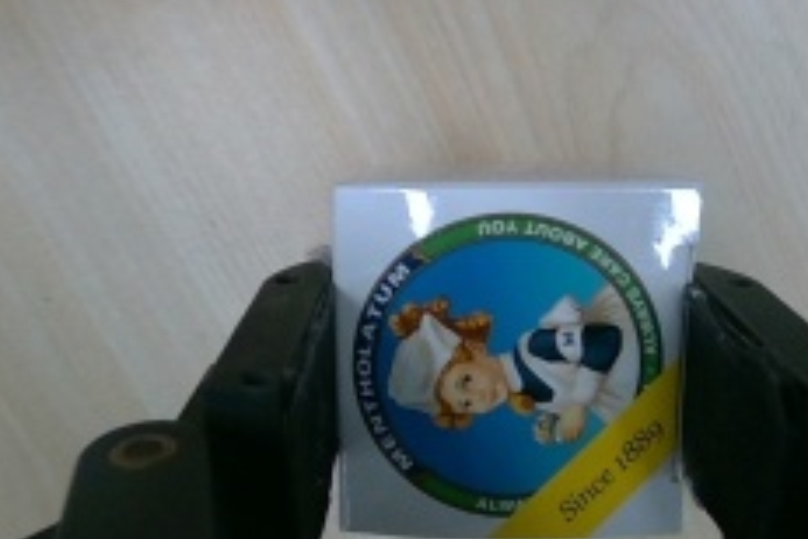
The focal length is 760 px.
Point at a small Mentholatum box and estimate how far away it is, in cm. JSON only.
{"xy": [512, 285], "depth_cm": 9.4}
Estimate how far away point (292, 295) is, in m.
0.09
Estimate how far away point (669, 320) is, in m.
0.09
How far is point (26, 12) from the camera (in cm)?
17.8
